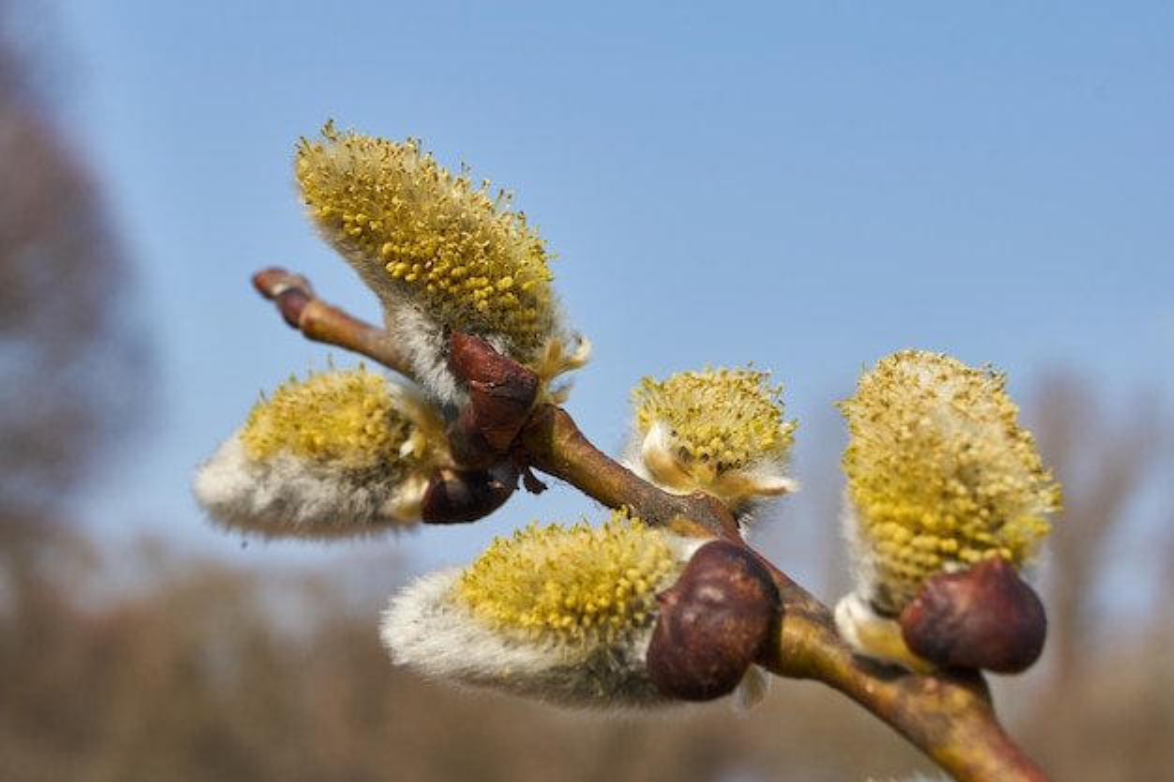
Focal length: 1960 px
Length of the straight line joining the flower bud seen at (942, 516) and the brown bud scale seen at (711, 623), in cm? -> 1.8 centimeters.
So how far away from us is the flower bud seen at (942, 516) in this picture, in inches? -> 5.5 inches.
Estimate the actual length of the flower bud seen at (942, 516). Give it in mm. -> 23 millimeters.
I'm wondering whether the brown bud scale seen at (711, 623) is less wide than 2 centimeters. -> Yes.
